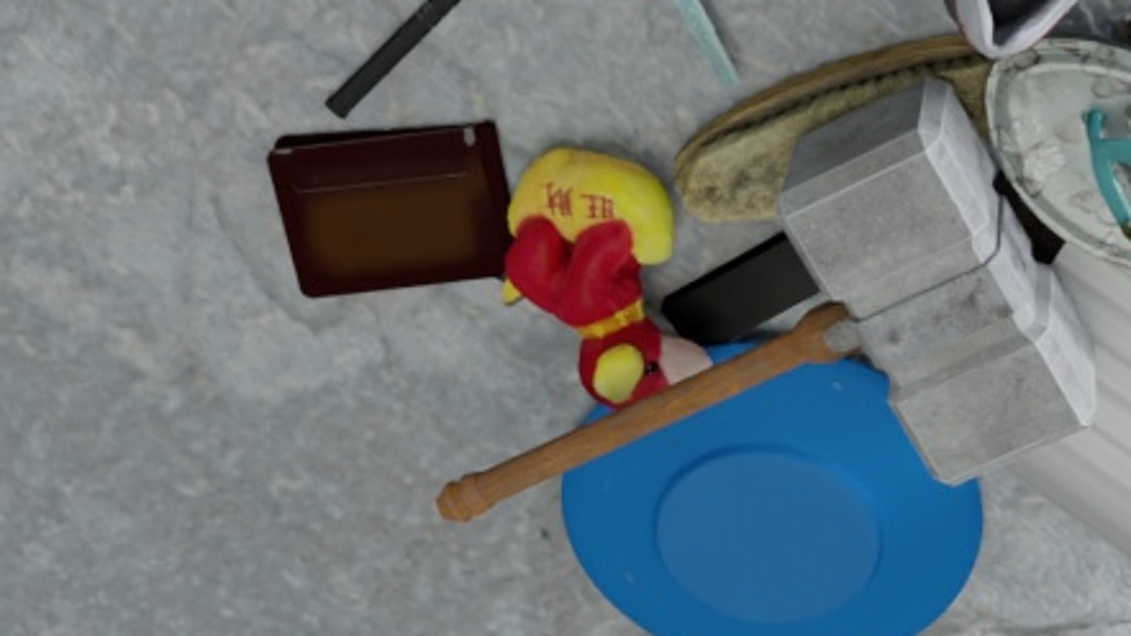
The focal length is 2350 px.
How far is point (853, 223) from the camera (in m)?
1.062
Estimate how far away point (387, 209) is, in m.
1.174
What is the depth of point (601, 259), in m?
1.128
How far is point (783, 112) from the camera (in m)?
1.099
